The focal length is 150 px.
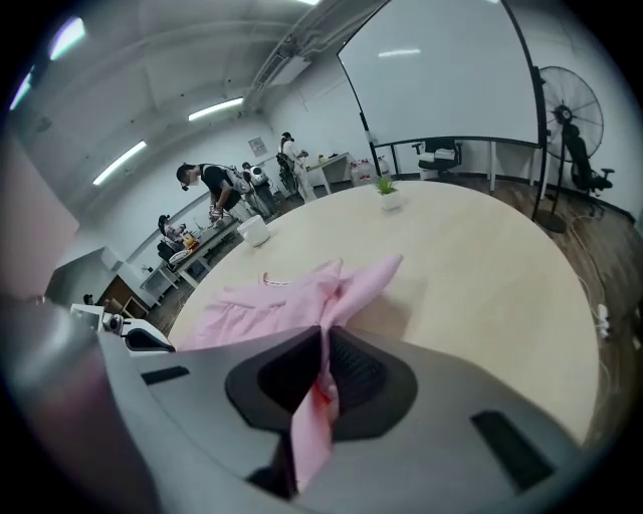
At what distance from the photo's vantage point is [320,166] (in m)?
2.750

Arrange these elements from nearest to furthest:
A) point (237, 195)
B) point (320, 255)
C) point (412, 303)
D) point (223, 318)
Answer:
1. point (412, 303)
2. point (223, 318)
3. point (320, 255)
4. point (237, 195)

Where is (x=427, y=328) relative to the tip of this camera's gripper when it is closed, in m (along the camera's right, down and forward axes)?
(0.123, 0.034, 0.039)

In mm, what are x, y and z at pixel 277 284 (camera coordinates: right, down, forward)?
(-103, 64, 302)

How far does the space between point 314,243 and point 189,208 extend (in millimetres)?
4707

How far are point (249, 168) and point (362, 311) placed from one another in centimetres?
401.3

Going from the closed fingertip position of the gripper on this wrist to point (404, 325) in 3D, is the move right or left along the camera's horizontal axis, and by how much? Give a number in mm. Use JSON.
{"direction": "right", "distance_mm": 98}

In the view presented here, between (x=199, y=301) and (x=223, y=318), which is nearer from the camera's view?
(x=223, y=318)

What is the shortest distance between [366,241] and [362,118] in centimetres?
134.2

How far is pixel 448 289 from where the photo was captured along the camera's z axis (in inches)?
6.61

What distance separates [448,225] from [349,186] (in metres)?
3.520

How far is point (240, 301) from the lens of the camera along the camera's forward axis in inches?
10.07

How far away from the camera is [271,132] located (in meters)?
4.005

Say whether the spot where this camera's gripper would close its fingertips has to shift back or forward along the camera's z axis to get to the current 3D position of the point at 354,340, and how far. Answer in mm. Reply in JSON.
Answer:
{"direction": "back", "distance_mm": 22}

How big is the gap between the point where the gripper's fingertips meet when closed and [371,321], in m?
0.103

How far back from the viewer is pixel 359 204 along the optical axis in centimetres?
49.0

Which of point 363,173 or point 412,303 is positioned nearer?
point 412,303

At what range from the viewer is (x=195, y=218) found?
10.773 ft

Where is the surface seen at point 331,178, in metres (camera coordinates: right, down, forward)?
(0.105, -2.097, 3.930)

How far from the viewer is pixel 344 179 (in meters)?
3.681

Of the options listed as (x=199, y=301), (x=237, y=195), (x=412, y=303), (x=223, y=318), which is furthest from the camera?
(x=237, y=195)

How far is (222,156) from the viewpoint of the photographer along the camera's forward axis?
3302 millimetres

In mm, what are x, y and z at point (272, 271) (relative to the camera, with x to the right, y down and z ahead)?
(-134, 44, 358)

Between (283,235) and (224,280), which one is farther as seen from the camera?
(283,235)

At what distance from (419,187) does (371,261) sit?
0.369 meters

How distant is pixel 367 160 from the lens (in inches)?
105.00

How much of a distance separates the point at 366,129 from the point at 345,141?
230.6cm
